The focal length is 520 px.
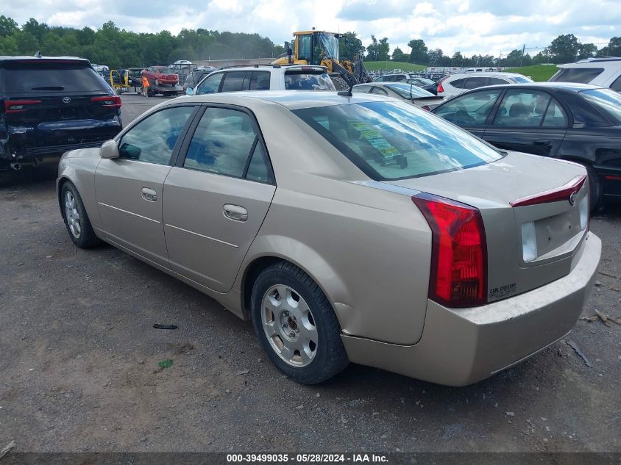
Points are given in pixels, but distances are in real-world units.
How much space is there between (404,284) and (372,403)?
0.86 meters

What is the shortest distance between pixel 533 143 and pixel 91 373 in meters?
5.33

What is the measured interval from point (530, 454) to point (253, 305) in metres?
1.64

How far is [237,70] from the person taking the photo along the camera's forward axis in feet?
35.8

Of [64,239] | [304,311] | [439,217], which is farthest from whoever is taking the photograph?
[64,239]

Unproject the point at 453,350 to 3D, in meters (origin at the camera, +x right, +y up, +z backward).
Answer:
(0.63, -0.52, -2.30)

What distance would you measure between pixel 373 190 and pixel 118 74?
41125mm

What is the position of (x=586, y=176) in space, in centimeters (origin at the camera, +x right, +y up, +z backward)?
(156, 32, -296)

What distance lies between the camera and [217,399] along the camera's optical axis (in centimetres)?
289

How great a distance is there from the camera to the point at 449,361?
233 centimetres

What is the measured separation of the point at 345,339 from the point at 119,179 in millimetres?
2491

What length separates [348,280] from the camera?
2.51 meters

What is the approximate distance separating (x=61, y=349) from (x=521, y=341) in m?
2.80

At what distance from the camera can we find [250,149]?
10.4ft

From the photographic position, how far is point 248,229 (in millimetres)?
2996

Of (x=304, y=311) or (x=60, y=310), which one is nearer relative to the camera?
(x=304, y=311)

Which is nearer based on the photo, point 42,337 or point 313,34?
point 42,337

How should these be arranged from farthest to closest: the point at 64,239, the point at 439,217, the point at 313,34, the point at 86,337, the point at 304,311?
1. the point at 313,34
2. the point at 64,239
3. the point at 86,337
4. the point at 304,311
5. the point at 439,217

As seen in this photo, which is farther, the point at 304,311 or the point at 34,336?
the point at 34,336

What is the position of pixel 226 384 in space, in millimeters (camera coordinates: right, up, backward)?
(-483, -881, -3034)

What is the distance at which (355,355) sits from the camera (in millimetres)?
2650

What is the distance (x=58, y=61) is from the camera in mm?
7624

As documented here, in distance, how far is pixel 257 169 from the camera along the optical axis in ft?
10.1
